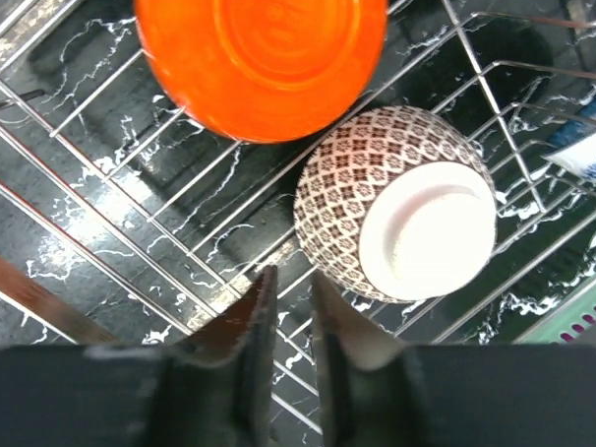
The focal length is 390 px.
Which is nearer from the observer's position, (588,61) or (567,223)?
(588,61)

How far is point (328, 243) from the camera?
0.637 feet

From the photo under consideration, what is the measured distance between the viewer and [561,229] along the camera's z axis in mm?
318

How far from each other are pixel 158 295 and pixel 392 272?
15.4 cm

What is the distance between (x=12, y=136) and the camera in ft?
0.64

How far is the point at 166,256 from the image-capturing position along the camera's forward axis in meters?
0.24

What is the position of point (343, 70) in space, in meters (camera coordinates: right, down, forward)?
(0.018, -0.059, 0.149)

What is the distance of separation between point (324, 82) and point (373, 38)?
0.93 inches

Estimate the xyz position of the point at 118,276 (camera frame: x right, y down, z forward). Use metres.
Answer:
(-0.112, 0.033, 0.238)

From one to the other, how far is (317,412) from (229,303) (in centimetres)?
13.9

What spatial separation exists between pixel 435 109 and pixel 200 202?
0.16m

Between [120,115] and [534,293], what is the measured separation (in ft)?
1.16

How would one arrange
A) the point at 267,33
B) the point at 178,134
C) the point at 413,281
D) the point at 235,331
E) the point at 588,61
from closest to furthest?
the point at 235,331 < the point at 267,33 < the point at 413,281 < the point at 178,134 < the point at 588,61

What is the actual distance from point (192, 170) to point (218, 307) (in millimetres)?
97

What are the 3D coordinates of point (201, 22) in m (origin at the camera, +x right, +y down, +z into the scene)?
(-0.033, -0.068, 0.130)

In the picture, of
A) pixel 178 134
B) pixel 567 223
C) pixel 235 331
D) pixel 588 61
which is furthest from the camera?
pixel 567 223

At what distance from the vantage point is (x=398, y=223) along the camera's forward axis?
0.569ft

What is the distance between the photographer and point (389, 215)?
174 mm

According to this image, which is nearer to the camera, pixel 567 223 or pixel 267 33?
pixel 267 33

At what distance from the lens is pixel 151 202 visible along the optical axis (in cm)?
22.7

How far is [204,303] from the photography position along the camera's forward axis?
0.26 metres

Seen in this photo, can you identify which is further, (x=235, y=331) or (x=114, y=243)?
(x=114, y=243)

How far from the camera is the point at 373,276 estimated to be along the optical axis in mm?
186
